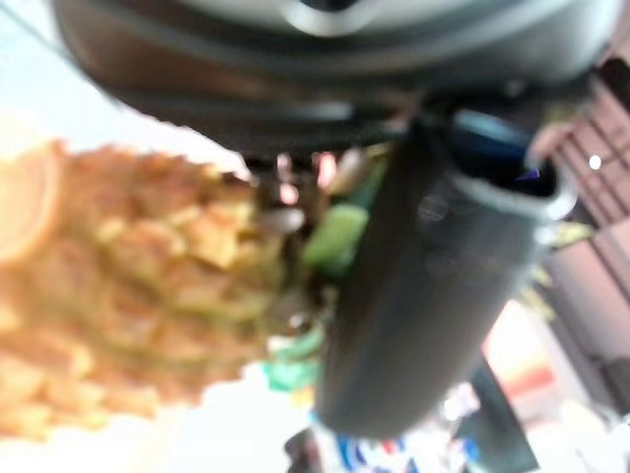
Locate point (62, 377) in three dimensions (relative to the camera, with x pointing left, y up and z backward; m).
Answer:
(0.085, -0.041, -0.094)

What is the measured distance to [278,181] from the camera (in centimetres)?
12.1

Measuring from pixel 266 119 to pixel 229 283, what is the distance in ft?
0.196

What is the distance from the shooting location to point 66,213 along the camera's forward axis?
9.0 cm

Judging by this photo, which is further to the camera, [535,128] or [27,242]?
[27,242]

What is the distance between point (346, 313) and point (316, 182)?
7.3 cm

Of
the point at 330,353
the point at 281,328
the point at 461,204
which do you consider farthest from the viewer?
the point at 281,328

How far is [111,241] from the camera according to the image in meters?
0.090

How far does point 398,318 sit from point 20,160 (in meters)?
0.124

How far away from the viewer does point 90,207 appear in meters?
0.090

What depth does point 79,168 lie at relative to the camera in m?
0.095

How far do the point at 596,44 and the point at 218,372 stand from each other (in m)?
0.125

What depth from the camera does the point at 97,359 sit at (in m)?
0.095

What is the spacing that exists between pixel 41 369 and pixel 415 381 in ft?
0.368

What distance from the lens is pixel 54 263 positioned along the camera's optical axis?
88mm

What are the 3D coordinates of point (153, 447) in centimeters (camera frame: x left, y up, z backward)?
(9.7, -10.9, -16.2)

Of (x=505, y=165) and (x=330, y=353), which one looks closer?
(x=505, y=165)

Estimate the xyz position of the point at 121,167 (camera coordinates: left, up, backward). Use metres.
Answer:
(0.069, 0.027, -0.098)

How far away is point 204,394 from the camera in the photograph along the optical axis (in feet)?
0.351

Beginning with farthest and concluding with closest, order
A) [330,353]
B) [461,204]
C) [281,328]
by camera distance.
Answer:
[281,328], [330,353], [461,204]

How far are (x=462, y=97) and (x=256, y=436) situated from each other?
350mm

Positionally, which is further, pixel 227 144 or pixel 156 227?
pixel 156 227

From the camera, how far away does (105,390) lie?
99 mm
